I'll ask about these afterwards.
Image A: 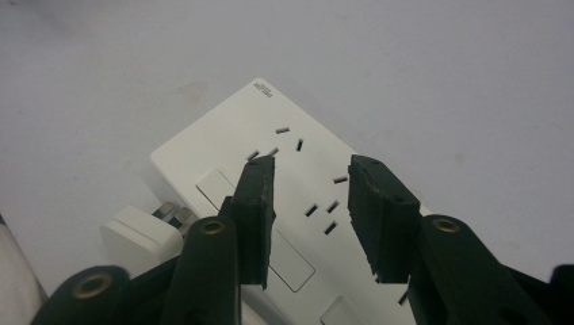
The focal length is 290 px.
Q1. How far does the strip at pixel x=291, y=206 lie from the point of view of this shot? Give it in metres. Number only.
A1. 0.149

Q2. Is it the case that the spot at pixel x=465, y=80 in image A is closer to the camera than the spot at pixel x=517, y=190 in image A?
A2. No.

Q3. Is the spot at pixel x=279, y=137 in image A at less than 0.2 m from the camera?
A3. Yes.

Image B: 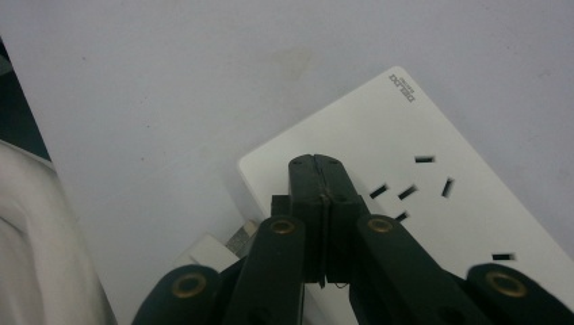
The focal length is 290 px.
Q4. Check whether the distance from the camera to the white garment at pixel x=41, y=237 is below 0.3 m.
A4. Yes.

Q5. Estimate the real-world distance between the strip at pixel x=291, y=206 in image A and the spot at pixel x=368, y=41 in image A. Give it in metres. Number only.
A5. 0.163

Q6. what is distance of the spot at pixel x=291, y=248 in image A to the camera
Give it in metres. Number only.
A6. 0.139

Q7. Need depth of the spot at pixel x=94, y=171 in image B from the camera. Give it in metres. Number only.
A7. 0.152

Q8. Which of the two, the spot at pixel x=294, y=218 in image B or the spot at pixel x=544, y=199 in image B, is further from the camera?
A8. spot at pixel x=544, y=199 in image B

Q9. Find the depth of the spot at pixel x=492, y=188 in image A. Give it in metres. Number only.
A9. 0.180

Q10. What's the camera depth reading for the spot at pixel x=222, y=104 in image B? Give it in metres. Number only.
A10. 0.157

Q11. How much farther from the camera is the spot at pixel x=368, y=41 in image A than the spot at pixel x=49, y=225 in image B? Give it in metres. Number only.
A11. 0.067

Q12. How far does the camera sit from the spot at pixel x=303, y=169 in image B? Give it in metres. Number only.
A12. 0.091

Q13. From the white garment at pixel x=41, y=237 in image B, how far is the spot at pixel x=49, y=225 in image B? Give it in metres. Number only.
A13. 0.008

